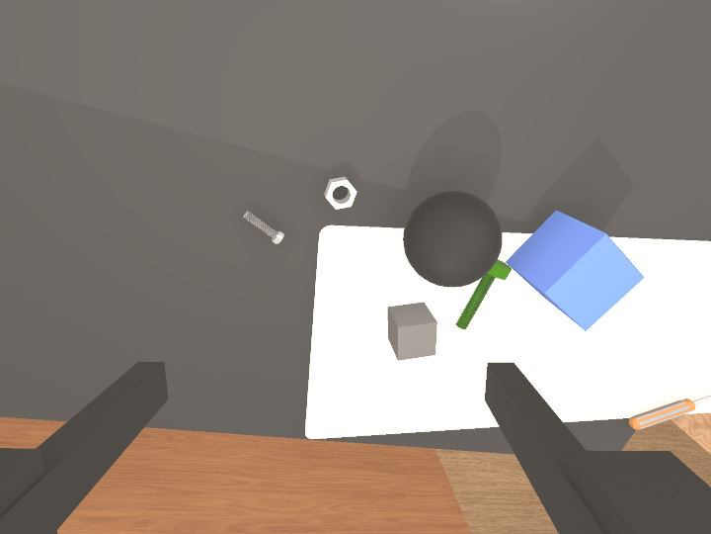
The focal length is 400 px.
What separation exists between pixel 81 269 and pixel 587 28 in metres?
0.38

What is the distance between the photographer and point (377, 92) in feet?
0.87

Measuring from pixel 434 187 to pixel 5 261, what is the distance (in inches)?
11.72

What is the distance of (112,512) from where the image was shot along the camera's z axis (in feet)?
1.91

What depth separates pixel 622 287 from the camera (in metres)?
0.30

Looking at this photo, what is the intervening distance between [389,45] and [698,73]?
237 mm

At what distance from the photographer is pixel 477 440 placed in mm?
427

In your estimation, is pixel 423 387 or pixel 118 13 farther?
pixel 423 387

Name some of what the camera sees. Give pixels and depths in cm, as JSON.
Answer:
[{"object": "cube", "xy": [412, 330], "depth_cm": 31.1}, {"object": "ball", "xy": [452, 238], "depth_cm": 24.9}, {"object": "screwdriver", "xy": [665, 412], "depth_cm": 44.6}, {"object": "nut", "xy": [345, 201], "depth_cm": 28.5}, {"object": "bolt", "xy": [481, 291], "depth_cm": 32.7}, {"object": "block", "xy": [575, 268], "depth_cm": 28.2}]

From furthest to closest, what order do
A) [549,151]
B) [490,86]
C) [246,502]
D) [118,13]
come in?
[246,502] > [549,151] > [490,86] > [118,13]

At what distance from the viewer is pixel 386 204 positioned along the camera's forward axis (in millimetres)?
299

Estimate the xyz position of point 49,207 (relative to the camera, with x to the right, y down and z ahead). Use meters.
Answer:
(-0.196, -0.038, 0.259)

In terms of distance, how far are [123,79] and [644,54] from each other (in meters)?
0.35

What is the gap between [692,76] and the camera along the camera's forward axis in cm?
30.0

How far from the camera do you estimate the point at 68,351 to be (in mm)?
302

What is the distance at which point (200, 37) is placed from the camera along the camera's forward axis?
9.28 inches

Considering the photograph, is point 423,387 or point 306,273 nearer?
point 306,273

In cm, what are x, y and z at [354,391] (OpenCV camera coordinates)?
(-0.1, 11.2, 36.7)
